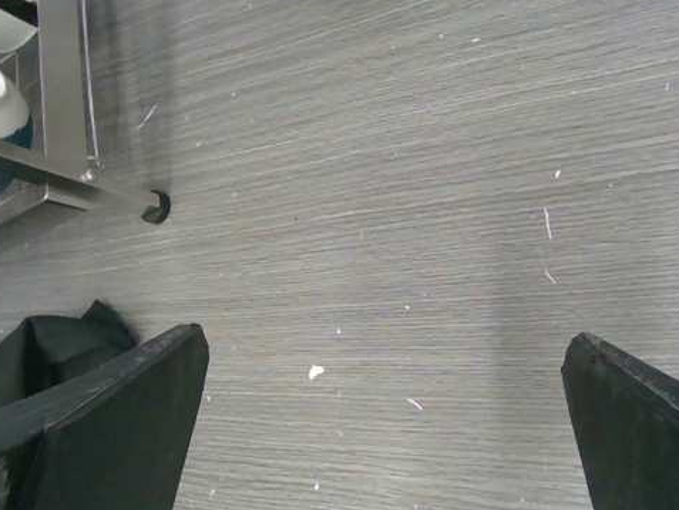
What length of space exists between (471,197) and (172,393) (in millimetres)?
220

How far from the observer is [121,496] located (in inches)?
4.24

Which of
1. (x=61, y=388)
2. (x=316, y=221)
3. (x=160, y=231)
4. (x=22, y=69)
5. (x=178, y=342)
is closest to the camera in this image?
(x=61, y=388)

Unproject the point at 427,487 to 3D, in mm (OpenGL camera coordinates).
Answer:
(45, -117, -304)

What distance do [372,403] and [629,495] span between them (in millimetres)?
230

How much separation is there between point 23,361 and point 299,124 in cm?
23.6

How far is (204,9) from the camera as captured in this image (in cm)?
45.3

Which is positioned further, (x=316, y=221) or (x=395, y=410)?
(x=316, y=221)

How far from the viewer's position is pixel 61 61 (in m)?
0.415

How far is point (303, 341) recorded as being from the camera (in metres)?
0.359

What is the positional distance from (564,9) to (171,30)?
0.291 meters

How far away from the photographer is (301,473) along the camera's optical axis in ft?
1.136

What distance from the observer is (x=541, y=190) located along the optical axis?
0.297 metres

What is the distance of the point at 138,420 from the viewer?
0.375 ft

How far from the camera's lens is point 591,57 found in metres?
0.294

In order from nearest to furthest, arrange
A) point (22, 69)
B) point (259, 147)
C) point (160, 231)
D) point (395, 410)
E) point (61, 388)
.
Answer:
1. point (61, 388)
2. point (395, 410)
3. point (259, 147)
4. point (160, 231)
5. point (22, 69)

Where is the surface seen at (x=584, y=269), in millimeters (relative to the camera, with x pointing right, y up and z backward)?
(115, -7, -279)

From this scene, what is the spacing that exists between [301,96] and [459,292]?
166 mm

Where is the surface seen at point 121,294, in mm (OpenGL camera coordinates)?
(-153, -28, -452)

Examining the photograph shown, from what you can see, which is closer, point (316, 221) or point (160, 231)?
point (316, 221)

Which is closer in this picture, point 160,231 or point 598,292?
point 598,292

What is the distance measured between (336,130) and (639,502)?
0.987ft

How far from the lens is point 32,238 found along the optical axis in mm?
521
